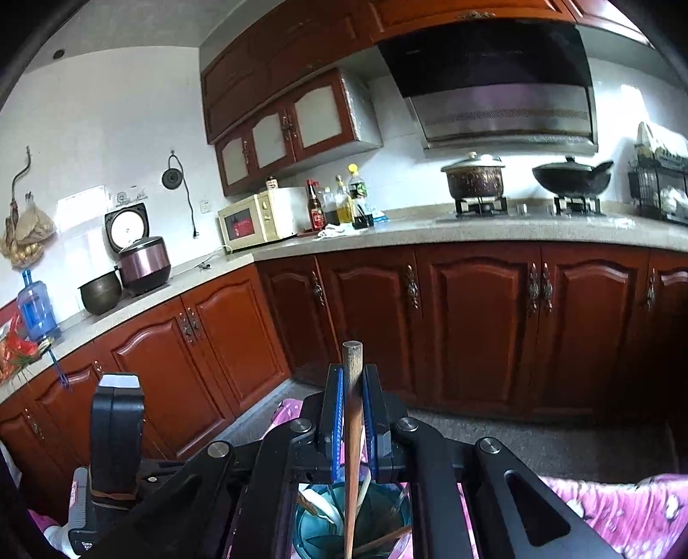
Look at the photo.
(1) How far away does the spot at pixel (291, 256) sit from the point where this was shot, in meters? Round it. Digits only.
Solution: 1.12
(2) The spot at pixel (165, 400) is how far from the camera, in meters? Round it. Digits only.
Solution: 0.83
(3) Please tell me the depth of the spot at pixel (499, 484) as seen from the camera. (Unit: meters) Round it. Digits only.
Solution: 0.04
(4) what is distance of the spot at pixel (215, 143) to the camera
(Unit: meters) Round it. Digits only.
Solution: 1.55
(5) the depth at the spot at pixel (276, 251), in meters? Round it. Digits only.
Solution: 1.15
